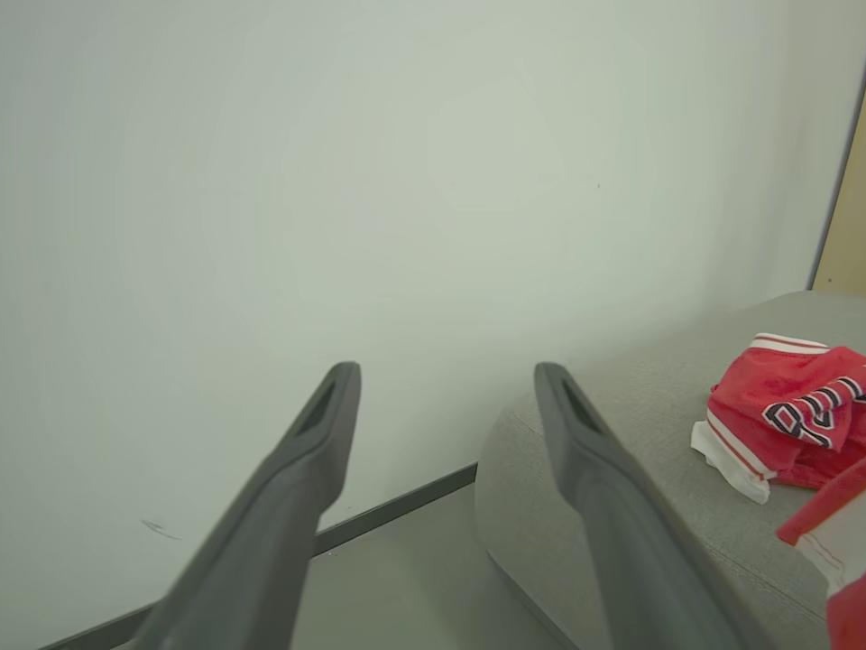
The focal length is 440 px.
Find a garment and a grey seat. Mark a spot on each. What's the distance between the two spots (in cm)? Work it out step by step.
Garment: pixel (811, 404), depth: about 36.9 cm
Grey seat: pixel (647, 389), depth: about 60.8 cm
Gap across the image: about 4.2 cm
Depth gap = 60.8 - 36.9 = 23.9 cm
Total distance = sqrt(gap across the image^2 + depth gap^2) = sqrt(4.2^2 + 23.9^2) = 24.3 cm
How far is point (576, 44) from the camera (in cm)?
76.4
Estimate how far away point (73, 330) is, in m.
0.519
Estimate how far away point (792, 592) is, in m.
0.349
